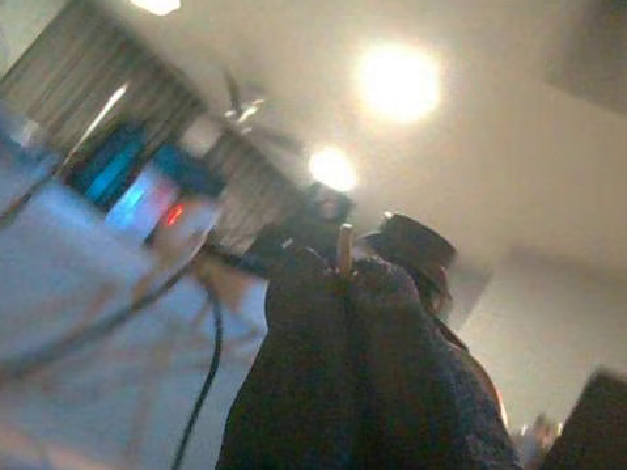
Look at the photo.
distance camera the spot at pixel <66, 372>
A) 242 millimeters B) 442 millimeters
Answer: B
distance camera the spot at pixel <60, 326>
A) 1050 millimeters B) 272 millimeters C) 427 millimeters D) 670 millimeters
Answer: C
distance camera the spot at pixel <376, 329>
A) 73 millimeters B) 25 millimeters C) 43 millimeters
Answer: A
